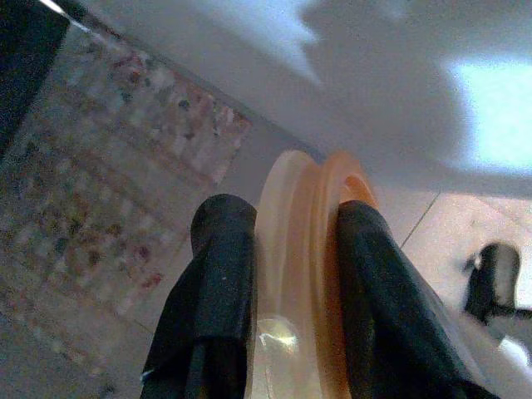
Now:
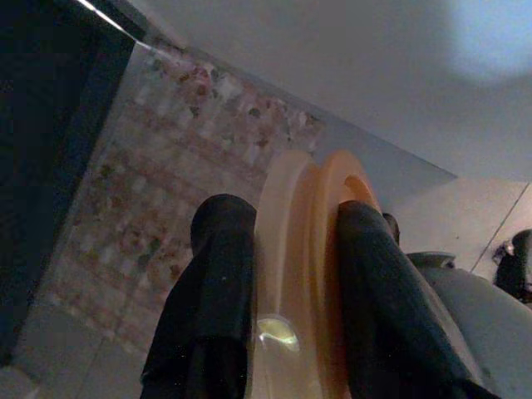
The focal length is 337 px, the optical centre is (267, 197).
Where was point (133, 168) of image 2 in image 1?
[59, 149]
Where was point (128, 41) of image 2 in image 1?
[63, 23]
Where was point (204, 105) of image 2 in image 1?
[136, 92]
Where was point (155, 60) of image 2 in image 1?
[91, 43]
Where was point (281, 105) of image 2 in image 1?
[211, 101]
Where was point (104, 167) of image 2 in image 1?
[29, 145]
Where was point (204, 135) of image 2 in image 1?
[134, 122]
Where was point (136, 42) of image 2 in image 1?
[72, 24]
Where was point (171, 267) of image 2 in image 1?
[89, 252]
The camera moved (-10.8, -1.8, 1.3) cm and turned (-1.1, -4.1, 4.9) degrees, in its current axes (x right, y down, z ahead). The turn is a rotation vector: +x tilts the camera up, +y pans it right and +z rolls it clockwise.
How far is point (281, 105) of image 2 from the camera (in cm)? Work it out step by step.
In image 1: (211, 101)
Lens distortion: small
With the camera's turn undone = (211, 101) rotated by (1.1, 4.1, -4.9) degrees = (227, 99)
Parallax in x = 227 - 281 = -54 px
Pixels from centre = 227 - 267 = -40 px
Depth = (focal length * move right - pixels from centre * move ahead) / parallax = (337 * (-10.8) - (-40) * 1.3) / (-54) = (-3639.6 - (-52)) / (-54) = -3587.6 / (-54) = 66.4 cm
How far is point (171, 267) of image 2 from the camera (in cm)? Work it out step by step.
In image 1: (89, 252)
Lens distortion: small
With the camera's turn undone = (89, 252) rotated by (1.1, 4.1, -4.9) degrees = (124, 257)
Parallax in x = 124 - 171 = -47 px
Pixels from centre = 124 - 267 = -143 px
Depth = (focal length * move right - pixels from centre * move ahead) / parallax = (337 * (-10.8) - (-143) * 1.3) / (-47) = (-3639.6 - (-185.9)) / (-47) = -3453.7 / (-47) = 73.5 cm
